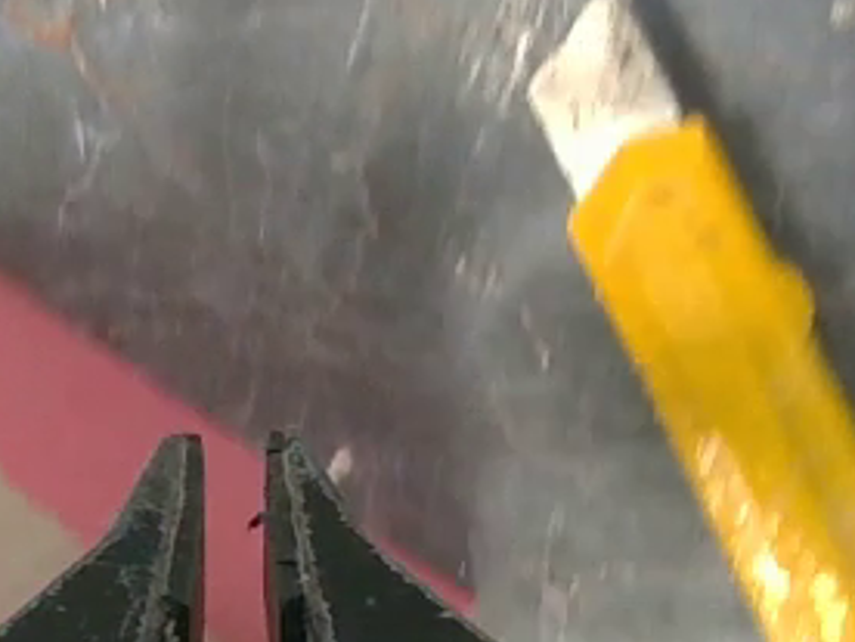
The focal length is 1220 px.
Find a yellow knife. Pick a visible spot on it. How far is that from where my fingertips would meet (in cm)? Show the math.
Where the fingertips would meet: pixel (233, 464), depth ≈ 14.9 cm
Yellow knife: pixel (707, 311), depth ≈ 15.5 cm
Forward = object depth - fingertip depth = 15.5 - 14.9 = 0.6 cm
Right of the fingertips ≈ 6.1 cm
Down from the fingertips ≈ -1.9 cm
Straight-line distance = sqrt(forward^2 + right^2 + down^2) = sqrt(0.6^2 + 6.1^2 + (-1.9)^2) = 6.4 cm
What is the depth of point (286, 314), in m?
0.203
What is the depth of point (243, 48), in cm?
19.7
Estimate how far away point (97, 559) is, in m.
0.106
